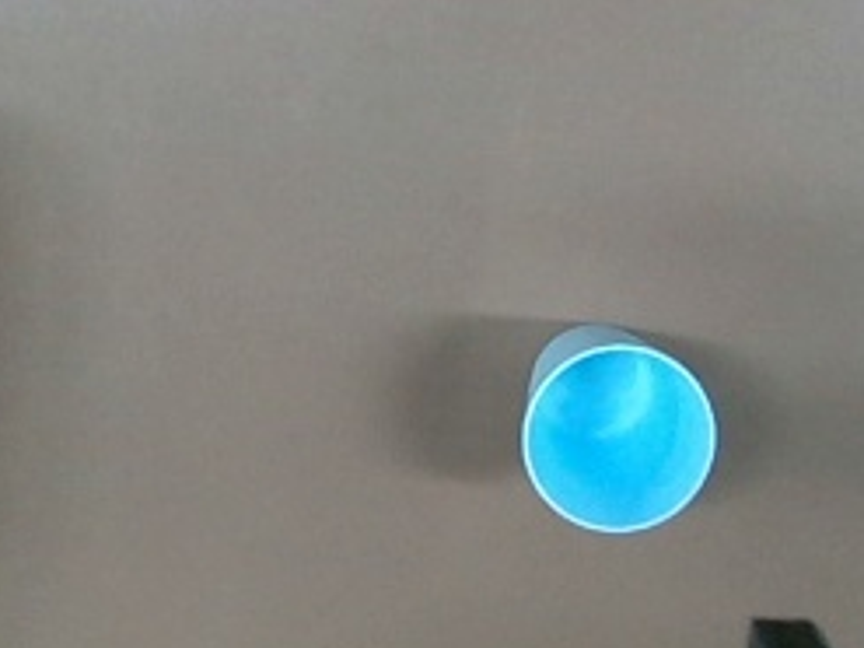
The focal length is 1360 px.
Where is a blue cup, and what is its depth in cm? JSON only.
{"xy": [620, 429], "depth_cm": 59.5}
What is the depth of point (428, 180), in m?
0.613
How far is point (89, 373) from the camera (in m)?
0.623
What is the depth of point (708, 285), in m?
0.620
